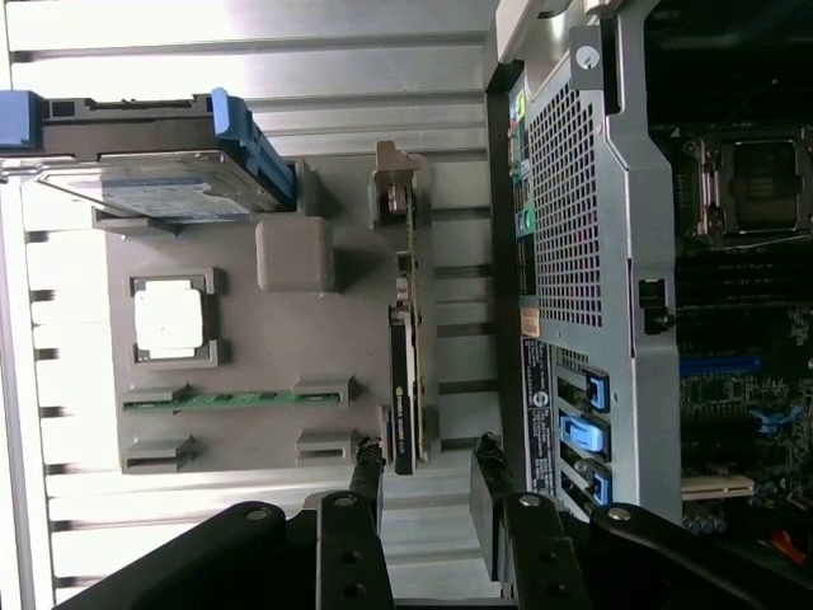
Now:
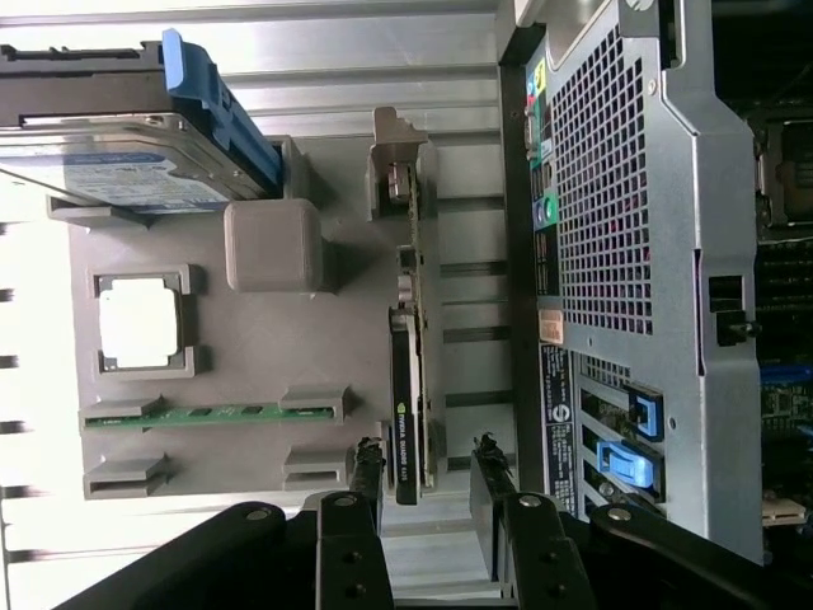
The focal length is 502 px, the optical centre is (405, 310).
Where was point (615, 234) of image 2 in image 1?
[576, 244]
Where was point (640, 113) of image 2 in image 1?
[592, 148]
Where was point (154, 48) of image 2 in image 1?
[203, 100]
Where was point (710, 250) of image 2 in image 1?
[640, 259]
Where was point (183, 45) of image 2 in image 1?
[228, 98]
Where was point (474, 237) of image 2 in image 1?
[464, 243]
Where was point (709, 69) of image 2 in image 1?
[643, 115]
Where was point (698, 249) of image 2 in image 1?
[629, 259]
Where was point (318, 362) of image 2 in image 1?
[326, 354]
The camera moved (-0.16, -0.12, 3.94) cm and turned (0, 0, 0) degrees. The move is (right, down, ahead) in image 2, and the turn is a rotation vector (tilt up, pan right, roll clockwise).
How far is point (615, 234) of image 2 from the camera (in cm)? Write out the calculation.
Same point in image 1: (576, 244)
Lens distortion: small
Corrected for the turn = (576, 244) rotated by (0, 0, 0) degrees = (576, 244)
Shift in x = 576 - 615 = -39 px
Pixels from centre = 576 - 405 = 171 px
Depth = (focal length × move right - pixels from centre × move ahead) / shift = (502 × (-0.16) - 171 × 3.94) / (-39) = (-80.32 - 673.74) / (-39) = -754.06 / (-39) = 19.3 cm
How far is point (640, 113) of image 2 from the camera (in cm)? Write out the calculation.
Same point in image 1: (592, 148)
Lens distortion: small
Corrected for the turn = (592, 148) rotated by (0, 0, 0) degrees = (592, 148)
Shift in x = 592 - 640 = -48 px
Pixels from centre = 592 - 405 = 187 px
Depth = (focal length × move right - pixels from centre × move ahead) / shift = (502 × (-0.16) - 187 × 3.94) / (-48) = (-80.32 - 736.78) / (-48) = -817.1 / (-48) = 17.0 cm
